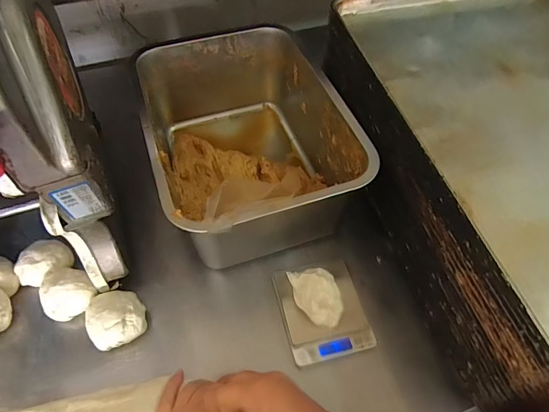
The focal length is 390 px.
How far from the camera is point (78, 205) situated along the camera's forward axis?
1.208ft

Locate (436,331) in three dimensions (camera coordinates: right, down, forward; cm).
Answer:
(20.1, 15.6, 48.8)

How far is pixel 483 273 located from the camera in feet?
1.231

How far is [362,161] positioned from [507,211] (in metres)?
0.168

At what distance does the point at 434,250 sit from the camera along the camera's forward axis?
450 mm

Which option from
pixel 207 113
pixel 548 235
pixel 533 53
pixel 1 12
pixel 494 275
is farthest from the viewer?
pixel 207 113

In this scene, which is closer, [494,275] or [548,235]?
[494,275]

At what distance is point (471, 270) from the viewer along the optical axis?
0.393 metres

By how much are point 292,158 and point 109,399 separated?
0.440 m

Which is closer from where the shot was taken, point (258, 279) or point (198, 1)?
point (258, 279)

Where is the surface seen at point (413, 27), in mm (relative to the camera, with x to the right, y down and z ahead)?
(218, -280, 615)

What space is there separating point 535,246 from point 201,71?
0.535 m

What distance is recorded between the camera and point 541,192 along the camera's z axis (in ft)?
1.474

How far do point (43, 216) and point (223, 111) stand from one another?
0.415m

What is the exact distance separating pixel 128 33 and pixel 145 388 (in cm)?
68.2

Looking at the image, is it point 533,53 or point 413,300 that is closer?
point 413,300

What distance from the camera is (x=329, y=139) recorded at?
57.5 cm

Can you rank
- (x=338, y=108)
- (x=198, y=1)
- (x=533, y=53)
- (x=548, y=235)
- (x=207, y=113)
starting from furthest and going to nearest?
(x=198, y=1) > (x=207, y=113) > (x=533, y=53) > (x=338, y=108) > (x=548, y=235)

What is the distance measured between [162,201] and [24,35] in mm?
197

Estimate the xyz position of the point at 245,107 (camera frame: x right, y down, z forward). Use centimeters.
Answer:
(-5.3, -18.5, 73.5)

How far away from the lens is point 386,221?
56.2cm

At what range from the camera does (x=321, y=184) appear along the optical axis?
0.621 m

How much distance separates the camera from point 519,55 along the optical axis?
1.914 ft
